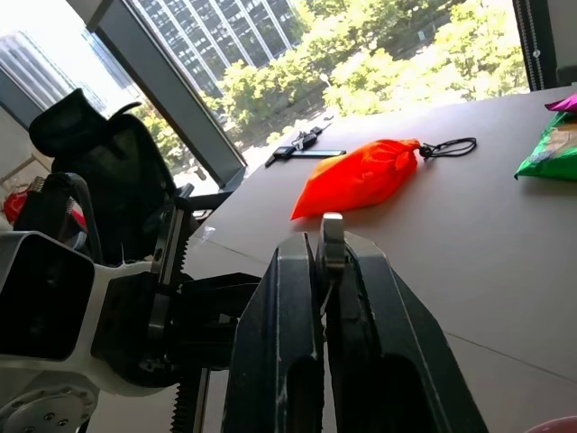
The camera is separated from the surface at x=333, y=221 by 8.0 centimetres.
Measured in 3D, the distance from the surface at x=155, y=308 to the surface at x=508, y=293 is 29.5 centimetres.
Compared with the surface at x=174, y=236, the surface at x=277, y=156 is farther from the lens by 67.2 centimetres.
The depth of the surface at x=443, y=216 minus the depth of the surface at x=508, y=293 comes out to 10.9 centimetres.
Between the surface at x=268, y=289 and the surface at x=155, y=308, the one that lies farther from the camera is the surface at x=155, y=308.
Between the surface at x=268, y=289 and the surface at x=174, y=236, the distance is 11.1 centimetres.
